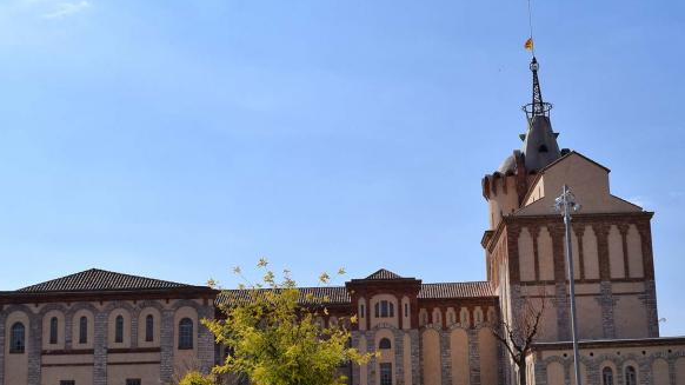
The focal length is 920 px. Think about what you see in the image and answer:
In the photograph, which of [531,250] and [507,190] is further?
[507,190]

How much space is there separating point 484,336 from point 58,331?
27296mm

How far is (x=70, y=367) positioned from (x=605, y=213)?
3339 centimetres

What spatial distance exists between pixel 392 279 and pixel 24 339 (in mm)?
23228

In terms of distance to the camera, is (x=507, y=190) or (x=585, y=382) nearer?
(x=585, y=382)

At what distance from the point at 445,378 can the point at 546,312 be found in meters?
10.3

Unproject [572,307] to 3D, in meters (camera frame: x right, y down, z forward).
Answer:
(10.78, 5.40, 42.25)

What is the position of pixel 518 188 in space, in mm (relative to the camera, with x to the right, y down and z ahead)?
(13158, -274, 67928)

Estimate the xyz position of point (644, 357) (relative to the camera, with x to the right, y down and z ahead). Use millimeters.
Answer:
(16421, 8956, 48736)

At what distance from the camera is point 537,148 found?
68.8m

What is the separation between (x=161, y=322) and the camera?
181ft

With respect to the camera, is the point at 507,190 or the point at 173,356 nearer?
the point at 173,356

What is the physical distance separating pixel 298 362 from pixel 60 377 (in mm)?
30067

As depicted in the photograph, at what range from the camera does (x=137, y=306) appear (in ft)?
182

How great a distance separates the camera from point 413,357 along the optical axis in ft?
200

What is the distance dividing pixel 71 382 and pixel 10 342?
14.6 ft

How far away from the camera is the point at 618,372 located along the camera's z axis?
48684mm

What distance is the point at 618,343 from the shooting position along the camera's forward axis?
160 feet

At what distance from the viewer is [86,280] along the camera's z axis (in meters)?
56.9

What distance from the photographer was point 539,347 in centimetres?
4896

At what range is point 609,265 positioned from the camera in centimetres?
5494
